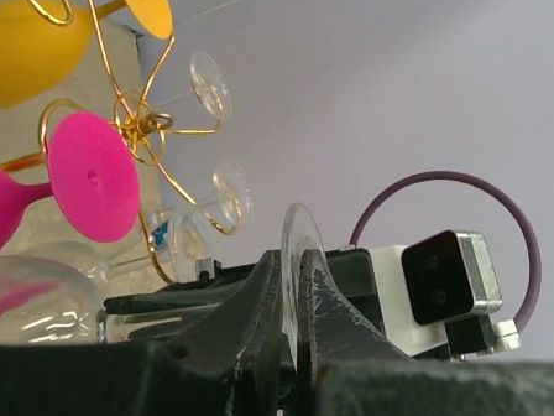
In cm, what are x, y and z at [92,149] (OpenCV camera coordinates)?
(-10.4, -3.4, 28.0)

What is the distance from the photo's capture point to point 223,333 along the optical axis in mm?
85

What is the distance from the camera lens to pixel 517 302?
0.805m

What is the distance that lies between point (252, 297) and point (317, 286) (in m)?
0.015

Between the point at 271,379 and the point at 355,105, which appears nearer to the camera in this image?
the point at 271,379

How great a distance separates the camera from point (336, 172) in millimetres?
915

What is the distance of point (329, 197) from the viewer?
0.918 metres

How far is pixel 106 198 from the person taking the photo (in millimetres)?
286

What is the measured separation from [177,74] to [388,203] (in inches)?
20.73

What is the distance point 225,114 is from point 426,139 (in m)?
0.510

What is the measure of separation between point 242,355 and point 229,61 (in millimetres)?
988

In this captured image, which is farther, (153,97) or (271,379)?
(153,97)

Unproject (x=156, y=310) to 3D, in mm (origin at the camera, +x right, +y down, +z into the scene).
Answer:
(-44, 37, 183)

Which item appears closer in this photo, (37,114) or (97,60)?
(37,114)

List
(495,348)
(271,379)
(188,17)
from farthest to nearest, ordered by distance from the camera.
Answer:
(188,17)
(495,348)
(271,379)

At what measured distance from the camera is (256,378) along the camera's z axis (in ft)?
0.209

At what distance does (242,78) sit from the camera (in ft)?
3.238

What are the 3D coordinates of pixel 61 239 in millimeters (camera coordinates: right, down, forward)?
(-304, 44, 711)

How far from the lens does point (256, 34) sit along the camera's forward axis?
98.3 cm

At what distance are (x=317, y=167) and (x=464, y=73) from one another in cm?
32.6

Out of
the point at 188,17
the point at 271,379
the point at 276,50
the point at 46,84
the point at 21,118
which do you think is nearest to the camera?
the point at 271,379

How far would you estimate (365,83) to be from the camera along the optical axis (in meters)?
0.904

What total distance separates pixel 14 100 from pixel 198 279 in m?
0.288
